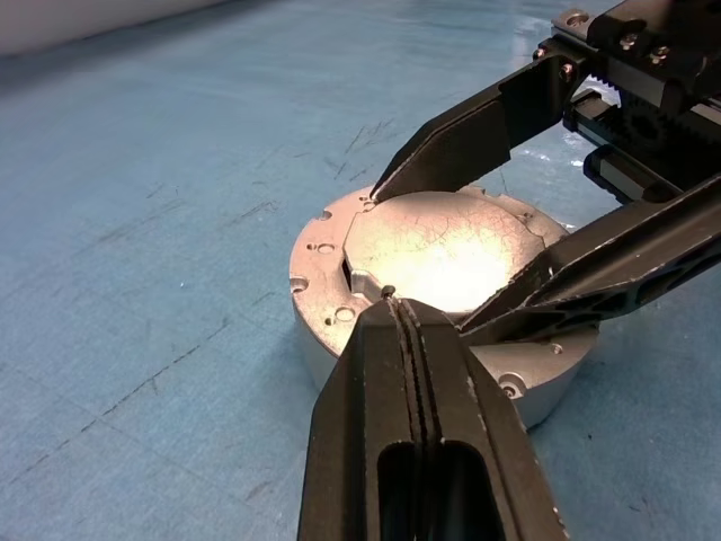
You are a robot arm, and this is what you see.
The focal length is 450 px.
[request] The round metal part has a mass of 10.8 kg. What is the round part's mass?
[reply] 10.8 kg
[request] Is point (206, 328) set back farther from the camera than point (364, 294)? Write 1 for yes and 0 for no.
[reply] 1
[request] What is the direct line distance between the metal motor housing at (439, 254) and point (559, 355)? No need to be exact.
[reply] 0.04m.
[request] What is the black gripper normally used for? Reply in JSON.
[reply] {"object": "black gripper", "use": "grasping and holding objects"}
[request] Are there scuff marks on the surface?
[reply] Yes, there are dark scuff marks.
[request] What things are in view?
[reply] A round metal part and black gripper fingers are in view on a scuffed blue surface.
